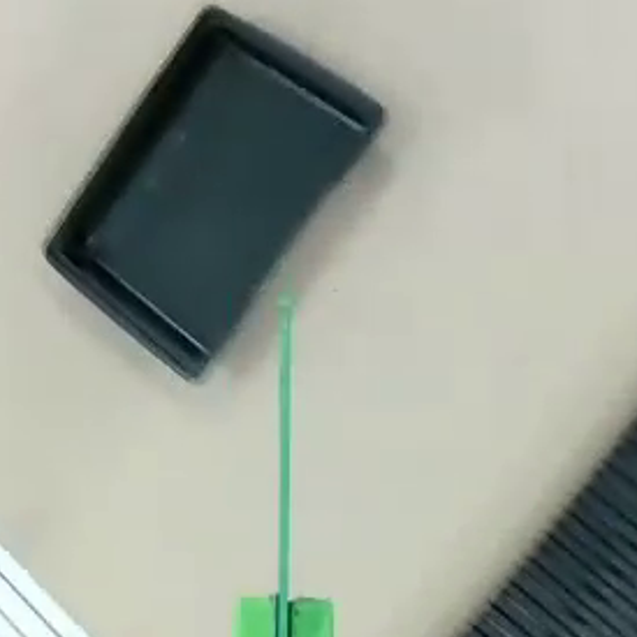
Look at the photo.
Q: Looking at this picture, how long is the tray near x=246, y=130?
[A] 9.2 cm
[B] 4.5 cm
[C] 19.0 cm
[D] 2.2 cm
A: [C]
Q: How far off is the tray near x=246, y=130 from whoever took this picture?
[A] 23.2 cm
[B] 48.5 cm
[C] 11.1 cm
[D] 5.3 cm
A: [B]
